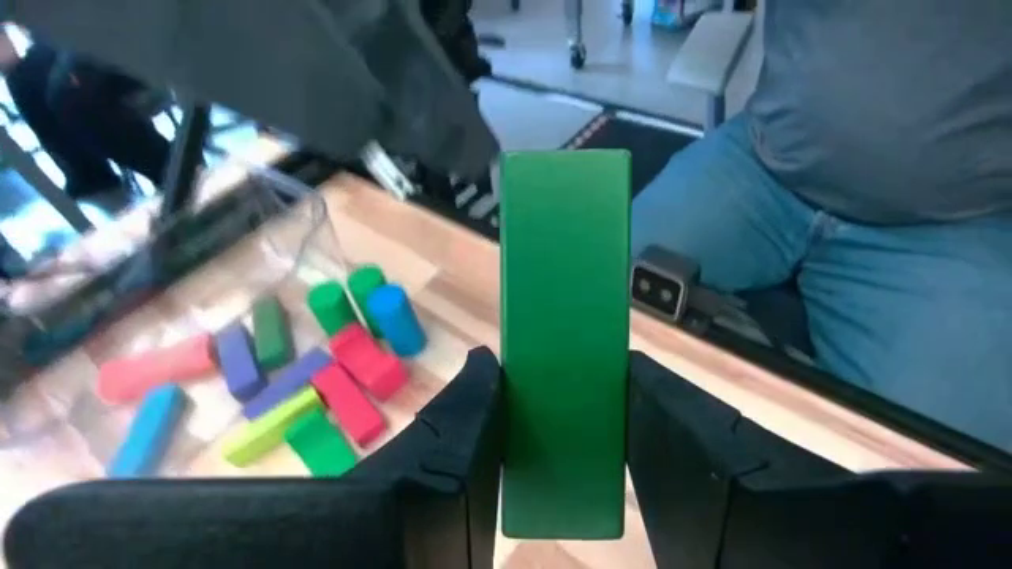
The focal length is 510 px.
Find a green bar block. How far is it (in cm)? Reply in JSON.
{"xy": [563, 211], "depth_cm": 9.5}
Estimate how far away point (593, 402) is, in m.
0.10
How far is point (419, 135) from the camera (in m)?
0.13
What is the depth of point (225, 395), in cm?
41.8
